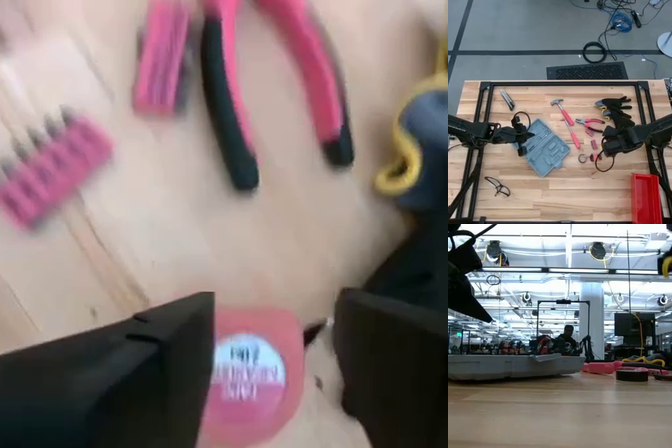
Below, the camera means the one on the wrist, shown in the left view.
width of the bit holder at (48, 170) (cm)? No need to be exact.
3 centimetres.
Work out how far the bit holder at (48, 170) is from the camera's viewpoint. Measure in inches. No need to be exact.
7 inches.
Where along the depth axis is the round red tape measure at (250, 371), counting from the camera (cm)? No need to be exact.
18 centimetres.
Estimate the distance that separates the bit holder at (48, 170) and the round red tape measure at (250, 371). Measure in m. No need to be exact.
0.12 metres.
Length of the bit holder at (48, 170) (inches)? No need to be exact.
2 inches.
